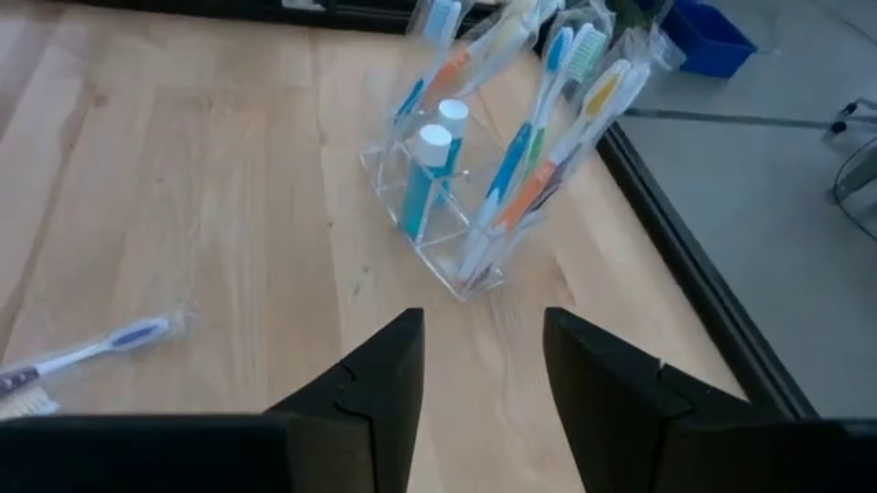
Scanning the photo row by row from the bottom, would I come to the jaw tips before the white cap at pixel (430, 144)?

yes

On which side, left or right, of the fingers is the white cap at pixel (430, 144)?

left

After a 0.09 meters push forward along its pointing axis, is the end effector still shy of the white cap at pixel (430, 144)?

yes

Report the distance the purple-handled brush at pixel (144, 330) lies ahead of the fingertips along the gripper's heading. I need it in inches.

5.5 inches

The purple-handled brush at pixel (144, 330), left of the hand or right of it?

left

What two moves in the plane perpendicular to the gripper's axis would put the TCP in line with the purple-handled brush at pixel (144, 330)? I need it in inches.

7.6 inches left and 3.4 inches down

